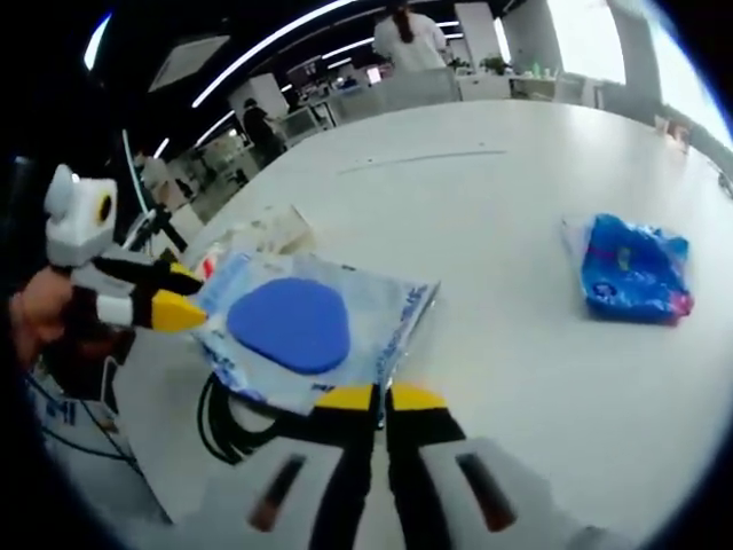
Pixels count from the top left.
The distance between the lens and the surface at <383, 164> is 37 centimeters.
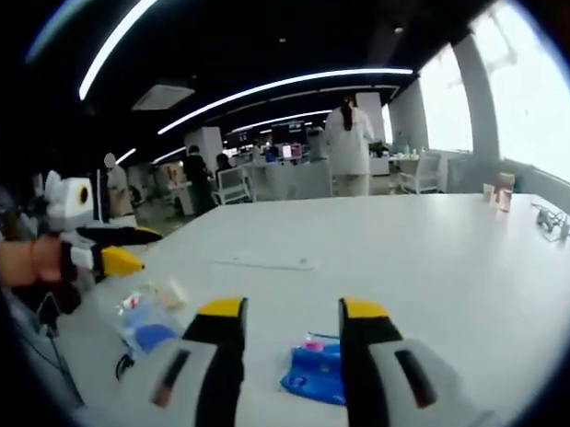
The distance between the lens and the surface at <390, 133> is 490 centimeters.
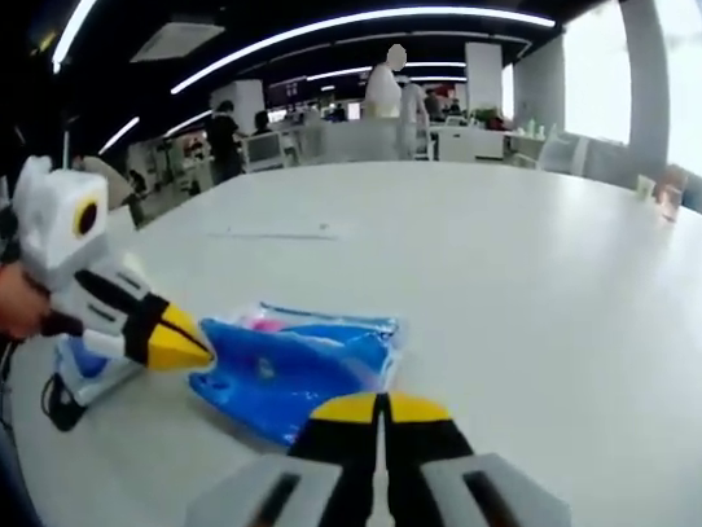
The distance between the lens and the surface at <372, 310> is 25 centimeters.
